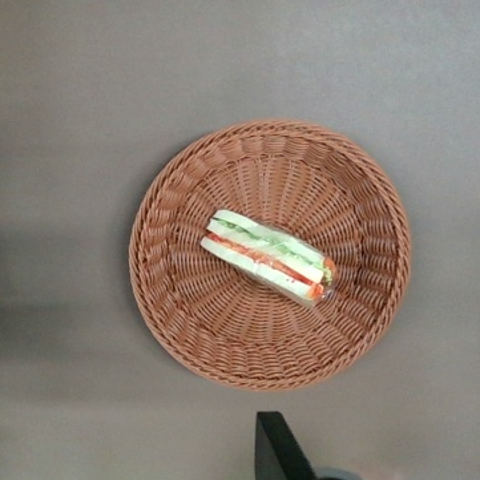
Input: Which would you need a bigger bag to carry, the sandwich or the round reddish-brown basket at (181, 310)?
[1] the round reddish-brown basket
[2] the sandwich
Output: [1]
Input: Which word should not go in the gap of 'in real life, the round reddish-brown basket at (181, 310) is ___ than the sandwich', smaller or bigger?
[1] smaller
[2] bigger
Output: [1]
